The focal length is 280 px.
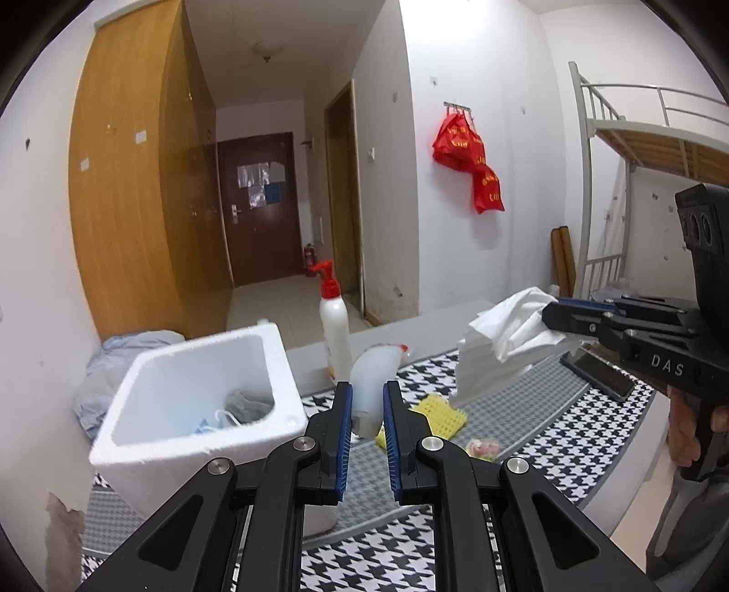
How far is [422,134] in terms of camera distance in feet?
3.994

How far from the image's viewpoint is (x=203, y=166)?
204.1cm

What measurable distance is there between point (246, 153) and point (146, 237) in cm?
271.9

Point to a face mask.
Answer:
(219, 423)

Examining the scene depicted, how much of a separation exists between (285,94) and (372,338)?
12.312ft

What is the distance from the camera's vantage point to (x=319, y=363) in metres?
0.514

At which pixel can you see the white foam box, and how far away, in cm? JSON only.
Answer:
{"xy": [150, 444], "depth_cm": 13.2}

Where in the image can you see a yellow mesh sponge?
(439, 411)

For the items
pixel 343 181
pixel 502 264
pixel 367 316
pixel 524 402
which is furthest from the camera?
pixel 343 181

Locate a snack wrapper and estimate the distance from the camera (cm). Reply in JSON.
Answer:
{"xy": [483, 446], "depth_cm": 28.2}

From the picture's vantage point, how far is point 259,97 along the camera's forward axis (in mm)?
2584

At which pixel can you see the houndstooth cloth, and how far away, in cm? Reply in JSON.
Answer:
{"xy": [564, 437], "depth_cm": 29.0}

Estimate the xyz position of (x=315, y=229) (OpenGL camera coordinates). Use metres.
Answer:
(-0.658, 1.135, -3.483)

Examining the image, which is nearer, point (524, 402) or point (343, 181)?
point (524, 402)

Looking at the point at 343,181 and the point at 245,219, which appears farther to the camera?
the point at 245,219

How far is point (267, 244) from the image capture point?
3.555 meters

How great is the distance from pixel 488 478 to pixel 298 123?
13.564 feet

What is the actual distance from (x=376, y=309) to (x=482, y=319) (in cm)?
203.3

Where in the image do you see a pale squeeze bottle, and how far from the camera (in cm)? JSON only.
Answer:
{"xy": [370, 385], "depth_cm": 12.1}

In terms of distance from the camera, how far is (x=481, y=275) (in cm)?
170.0

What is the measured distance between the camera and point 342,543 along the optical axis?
0.210 meters

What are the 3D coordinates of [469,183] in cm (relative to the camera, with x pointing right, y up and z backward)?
(60.1, 77.5, -142.7)

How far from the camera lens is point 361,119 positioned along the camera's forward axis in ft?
5.522
